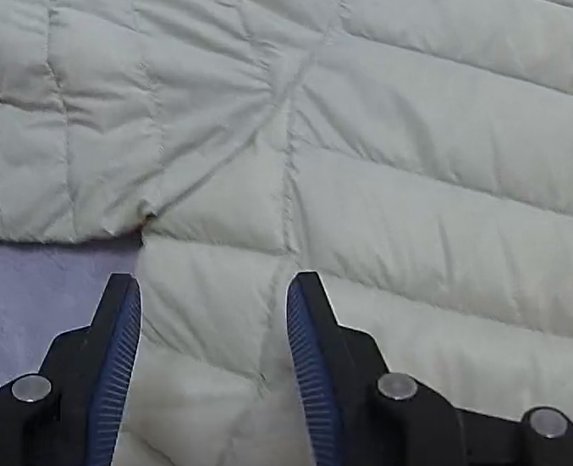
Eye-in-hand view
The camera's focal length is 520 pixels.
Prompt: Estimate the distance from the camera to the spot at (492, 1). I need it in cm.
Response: 16.5 centimetres

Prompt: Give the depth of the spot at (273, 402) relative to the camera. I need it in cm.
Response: 15.6 centimetres

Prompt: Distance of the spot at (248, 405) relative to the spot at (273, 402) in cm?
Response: 0.8 centimetres

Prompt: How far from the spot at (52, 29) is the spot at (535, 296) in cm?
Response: 20.2 centimetres

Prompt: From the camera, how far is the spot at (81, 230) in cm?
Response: 18.2 centimetres

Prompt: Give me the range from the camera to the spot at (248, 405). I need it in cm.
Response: 15.7 centimetres

